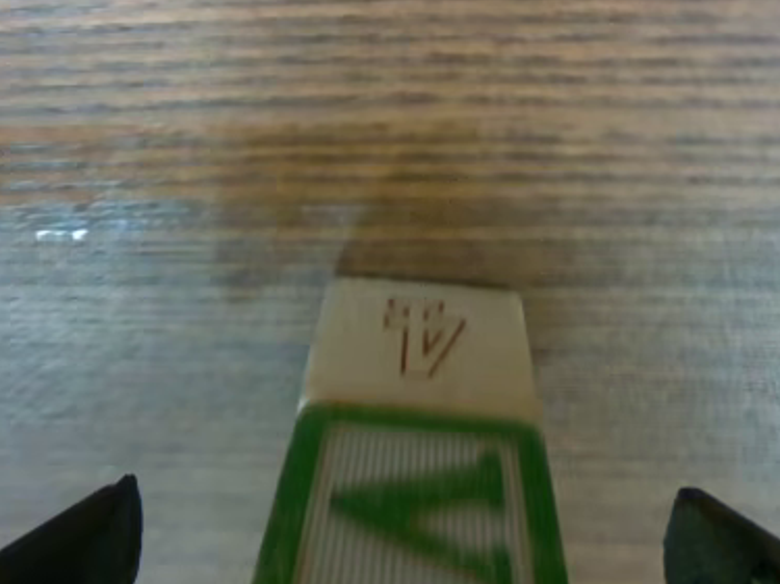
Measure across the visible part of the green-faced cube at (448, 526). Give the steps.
Real size ~ 2.9 cm
Endpoints: (270, 525), (559, 528)
Size in pixels = sqrt((559 - 270)**2 + (528 - 525)**2) = 289 px
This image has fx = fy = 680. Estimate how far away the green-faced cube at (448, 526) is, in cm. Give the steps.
Depth = focal length * real size / size in pixels = 680 * 2.9 / 289 = 6.8 cm
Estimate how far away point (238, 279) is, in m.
0.111
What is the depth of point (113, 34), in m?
0.091
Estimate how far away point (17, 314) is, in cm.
11.8
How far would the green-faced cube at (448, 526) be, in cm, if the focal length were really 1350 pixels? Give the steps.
Depth = focal length * real size / size in pixels = 1350 * 2.9 / 289 = 13.5 cm
